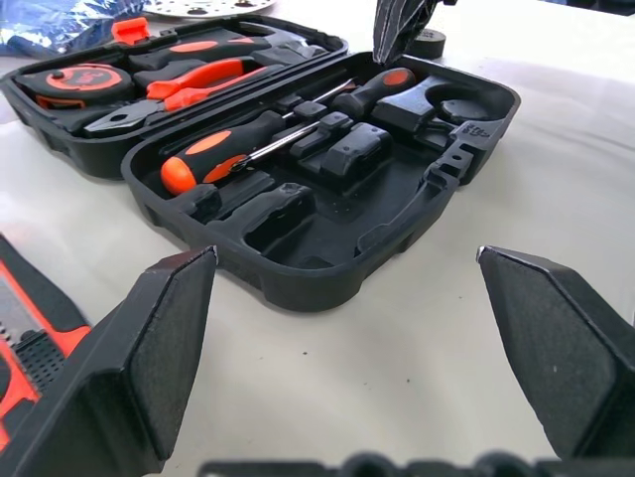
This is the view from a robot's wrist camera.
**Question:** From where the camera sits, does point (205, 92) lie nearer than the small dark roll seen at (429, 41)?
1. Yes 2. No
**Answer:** 1

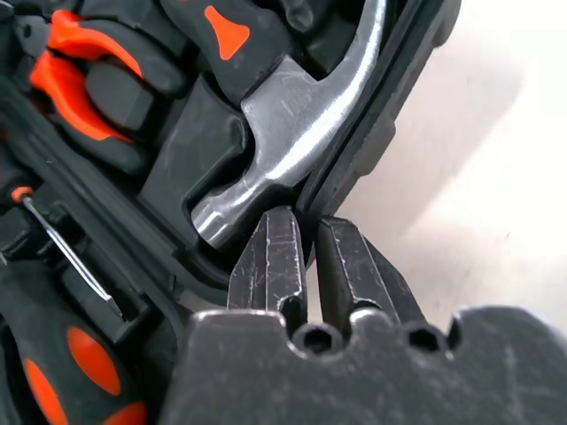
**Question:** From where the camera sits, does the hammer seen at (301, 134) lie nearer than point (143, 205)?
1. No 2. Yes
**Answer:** 2

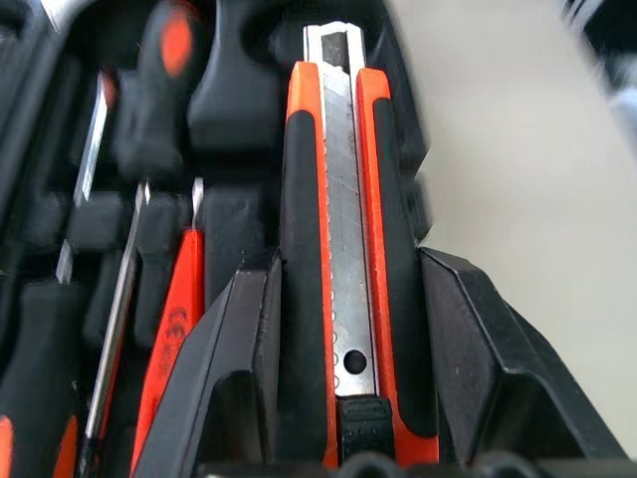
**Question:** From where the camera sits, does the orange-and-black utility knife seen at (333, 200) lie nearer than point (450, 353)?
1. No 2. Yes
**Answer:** 1

